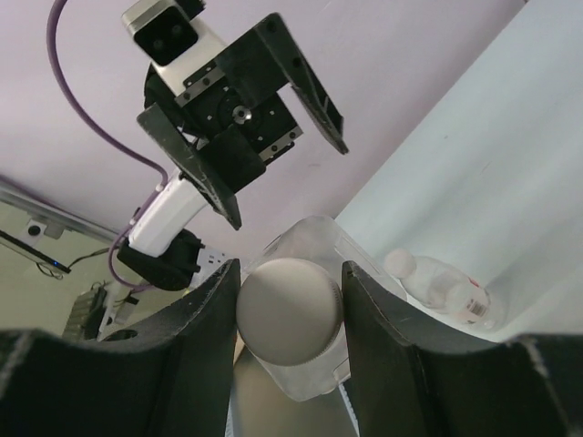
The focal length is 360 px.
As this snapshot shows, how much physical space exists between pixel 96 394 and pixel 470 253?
0.649m

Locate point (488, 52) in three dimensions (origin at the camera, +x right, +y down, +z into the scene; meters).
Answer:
(0.435, -0.380, 0.792)

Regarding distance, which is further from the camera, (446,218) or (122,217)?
(122,217)

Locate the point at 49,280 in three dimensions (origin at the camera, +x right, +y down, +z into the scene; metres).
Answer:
(-0.696, 0.170, 0.997)

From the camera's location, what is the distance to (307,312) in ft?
0.414

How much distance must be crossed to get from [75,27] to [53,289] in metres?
0.728

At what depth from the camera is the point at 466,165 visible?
0.694 meters

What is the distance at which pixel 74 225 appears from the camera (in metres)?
0.817

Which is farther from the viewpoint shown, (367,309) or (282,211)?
(282,211)

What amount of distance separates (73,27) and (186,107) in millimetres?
524

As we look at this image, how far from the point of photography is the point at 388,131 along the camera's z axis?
920 millimetres

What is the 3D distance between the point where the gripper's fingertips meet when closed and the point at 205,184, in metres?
0.147

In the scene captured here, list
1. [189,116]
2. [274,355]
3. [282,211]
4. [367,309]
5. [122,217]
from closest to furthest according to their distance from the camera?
[367,309]
[274,355]
[189,116]
[122,217]
[282,211]

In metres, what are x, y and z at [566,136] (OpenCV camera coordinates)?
(0.436, -0.137, 0.567)

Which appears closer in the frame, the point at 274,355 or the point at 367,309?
the point at 367,309

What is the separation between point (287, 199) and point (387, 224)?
28.6 centimetres

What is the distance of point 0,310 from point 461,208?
47.41 inches

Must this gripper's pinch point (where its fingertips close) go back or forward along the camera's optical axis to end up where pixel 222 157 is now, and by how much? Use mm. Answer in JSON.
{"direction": "forward", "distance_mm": 165}

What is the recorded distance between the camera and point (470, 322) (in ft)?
1.619

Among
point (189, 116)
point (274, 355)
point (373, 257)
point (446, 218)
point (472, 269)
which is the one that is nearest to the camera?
point (274, 355)

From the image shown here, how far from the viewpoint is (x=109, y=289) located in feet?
2.810

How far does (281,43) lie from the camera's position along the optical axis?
272 mm

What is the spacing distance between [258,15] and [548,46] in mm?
567

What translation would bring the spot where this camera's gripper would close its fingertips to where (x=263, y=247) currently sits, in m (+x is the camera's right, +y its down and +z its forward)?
(-0.089, 0.058, 0.865)

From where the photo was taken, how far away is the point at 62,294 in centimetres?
102.6

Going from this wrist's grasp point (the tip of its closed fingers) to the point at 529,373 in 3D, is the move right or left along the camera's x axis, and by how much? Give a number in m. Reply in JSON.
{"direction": "right", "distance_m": 0.022}

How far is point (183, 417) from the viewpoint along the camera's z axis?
0.066 meters
